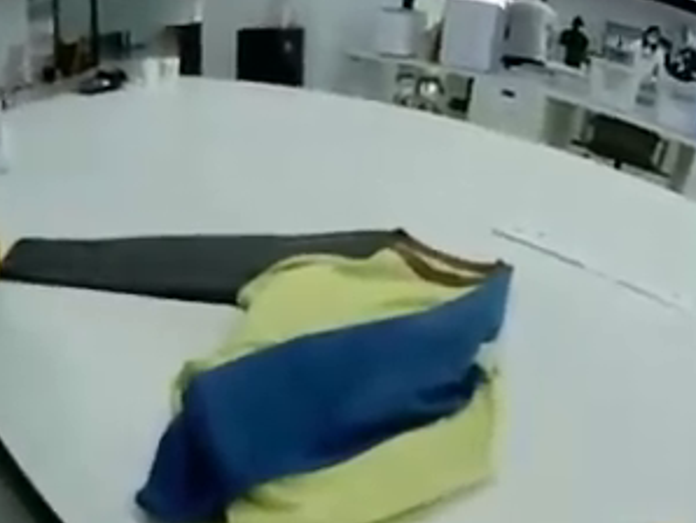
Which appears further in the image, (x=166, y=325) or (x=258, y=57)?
(x=258, y=57)

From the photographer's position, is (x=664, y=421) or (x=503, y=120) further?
(x=503, y=120)

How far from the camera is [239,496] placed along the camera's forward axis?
0.24 metres

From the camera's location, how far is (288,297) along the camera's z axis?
0.42 m

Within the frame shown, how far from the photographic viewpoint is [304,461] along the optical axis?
27.1 centimetres

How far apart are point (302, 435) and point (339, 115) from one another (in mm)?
969

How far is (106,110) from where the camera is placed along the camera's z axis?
47.12 inches

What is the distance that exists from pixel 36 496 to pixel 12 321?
0.705 ft

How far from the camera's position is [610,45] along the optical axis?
17.946 ft

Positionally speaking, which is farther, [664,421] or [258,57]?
[258,57]

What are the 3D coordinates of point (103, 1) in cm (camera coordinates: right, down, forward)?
(-313.6, -354.3, 530.1)

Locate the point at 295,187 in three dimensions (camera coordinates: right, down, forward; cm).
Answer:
(-7.6, -10.8, 71.2)

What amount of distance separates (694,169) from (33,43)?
6.85 m

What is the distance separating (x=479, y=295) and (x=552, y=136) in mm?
2407

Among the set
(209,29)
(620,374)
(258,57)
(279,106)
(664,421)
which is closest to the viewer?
(664,421)

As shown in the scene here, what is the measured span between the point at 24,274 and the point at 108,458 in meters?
0.29

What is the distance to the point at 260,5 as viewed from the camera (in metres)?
2.87

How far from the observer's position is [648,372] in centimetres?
40.0

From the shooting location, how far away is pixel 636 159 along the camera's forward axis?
9.357 feet

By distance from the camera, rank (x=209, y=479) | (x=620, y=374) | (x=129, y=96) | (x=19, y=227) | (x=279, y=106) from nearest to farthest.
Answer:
1. (x=209, y=479)
2. (x=620, y=374)
3. (x=19, y=227)
4. (x=279, y=106)
5. (x=129, y=96)

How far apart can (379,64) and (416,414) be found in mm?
3369

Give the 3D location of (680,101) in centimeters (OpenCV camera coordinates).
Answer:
(160.6, -84.0, 193.4)

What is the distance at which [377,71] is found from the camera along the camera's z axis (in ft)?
10.89
